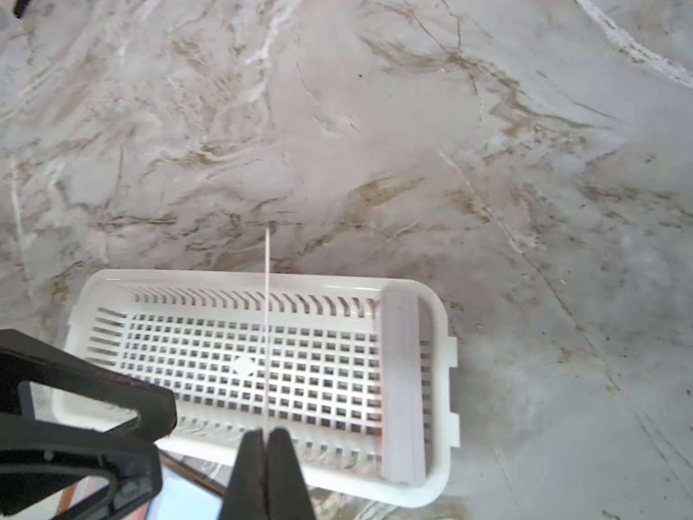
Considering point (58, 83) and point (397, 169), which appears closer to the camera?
point (397, 169)

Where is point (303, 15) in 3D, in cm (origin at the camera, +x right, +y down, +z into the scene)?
(-4.3, -22.7, 39.4)

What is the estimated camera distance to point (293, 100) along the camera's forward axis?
366 millimetres

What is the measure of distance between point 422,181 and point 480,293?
84mm

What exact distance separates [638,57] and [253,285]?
0.961 feet

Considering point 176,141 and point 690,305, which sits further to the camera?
point 176,141

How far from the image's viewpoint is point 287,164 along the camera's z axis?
347mm

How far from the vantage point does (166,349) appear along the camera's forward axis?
31.7cm

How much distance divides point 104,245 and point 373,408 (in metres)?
0.278

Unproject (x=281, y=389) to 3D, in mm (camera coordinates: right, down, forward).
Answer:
(-47, 81, 292)

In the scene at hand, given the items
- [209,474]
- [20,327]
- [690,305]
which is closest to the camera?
[690,305]

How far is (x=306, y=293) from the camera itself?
10.71 inches

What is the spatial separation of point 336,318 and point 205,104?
243mm

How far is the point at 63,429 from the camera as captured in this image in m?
0.119

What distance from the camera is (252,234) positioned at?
33.5 centimetres

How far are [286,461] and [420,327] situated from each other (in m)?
0.171

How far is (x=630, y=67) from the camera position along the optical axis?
1.017 ft

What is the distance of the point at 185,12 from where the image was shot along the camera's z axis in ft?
1.448

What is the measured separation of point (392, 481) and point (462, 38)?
301 mm

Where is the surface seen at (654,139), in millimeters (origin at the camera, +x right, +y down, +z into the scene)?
(184, -71, 293)

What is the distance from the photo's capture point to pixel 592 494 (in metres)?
0.250

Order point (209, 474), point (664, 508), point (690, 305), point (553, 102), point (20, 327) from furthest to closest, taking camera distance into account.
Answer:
1. point (20, 327)
2. point (553, 102)
3. point (209, 474)
4. point (690, 305)
5. point (664, 508)
